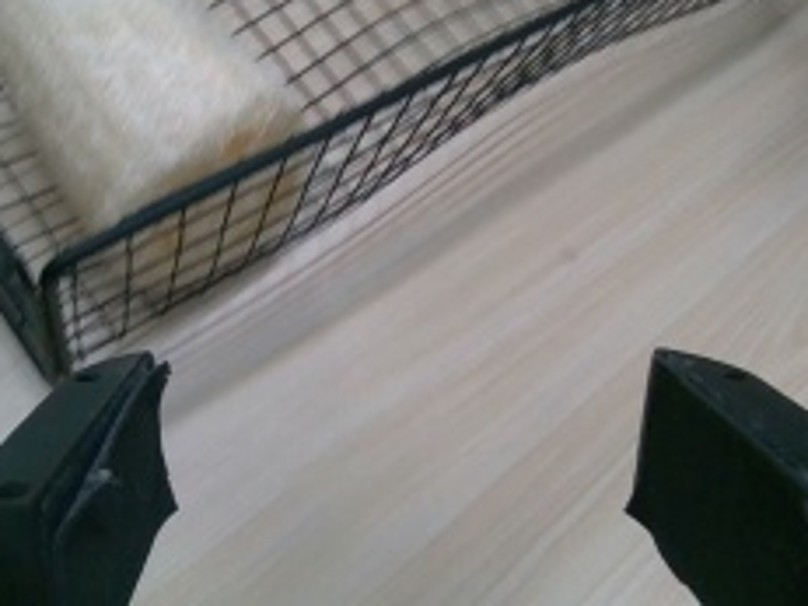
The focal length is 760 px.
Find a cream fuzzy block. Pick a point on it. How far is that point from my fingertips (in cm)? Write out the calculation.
Where the fingertips would meet: pixel (393, 404), depth ≈ 11.4 cm
Cream fuzzy block: pixel (145, 99), depth ≈ 17.5 cm
Ahead = object depth - fingertip depth = 17.5 - 11.4 = 6.1 cm
Right of the fingertips ≈ -5.2 cm
Down from the fingertips ≈ -6.6 cm
Total distance = √(ahead² + right² + down²) = √(6.1² + (-5.2)² + (-6.6)²) = 10.4 cm
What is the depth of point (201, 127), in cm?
17.2
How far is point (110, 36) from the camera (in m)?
0.18
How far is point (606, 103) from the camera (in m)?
0.30
